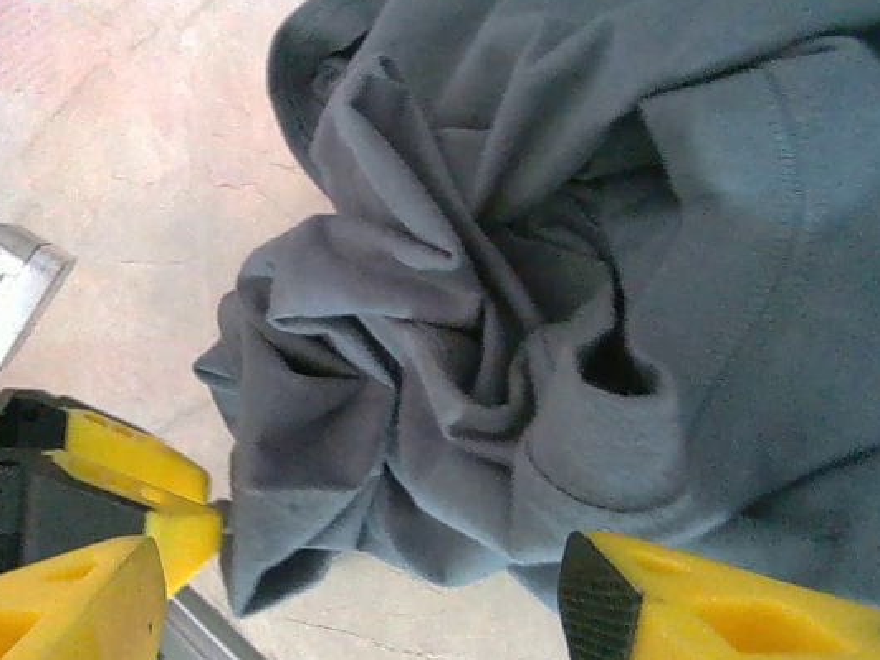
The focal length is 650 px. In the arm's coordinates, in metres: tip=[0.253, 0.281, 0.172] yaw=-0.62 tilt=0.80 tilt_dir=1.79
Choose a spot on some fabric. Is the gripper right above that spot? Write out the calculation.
Fabric: at (526, 101)
Where the gripper would land: (532, 491)
Gap right in the picture ≈ -0.010 m
Gap up in the picture ≈ 0.097 m
Picture right, in the arm's axes = (cos(yaw), sin(yaw)) = (cos(-0.62), sin(-0.62)) = (0.814, -0.581)
Picture up, in the arm's axes = (-sin(yaw), cos(yaw)) = (0.581, 0.814)
Move = gap right × picture right + gap up × picture up = -0.010 × (0.814, -0.581) + 0.097 × (0.581, 0.814) = (0.048, 0.085) m
Goal = tip + move = (0.253, 0.281) + (0.048, 0.085) = (0.301, 0.366) m
Distance to move = √(0.048² + 0.085²) = 0.098 m
Lined up (within 0.02 m)? 0.098 ≥ 0.02, so no
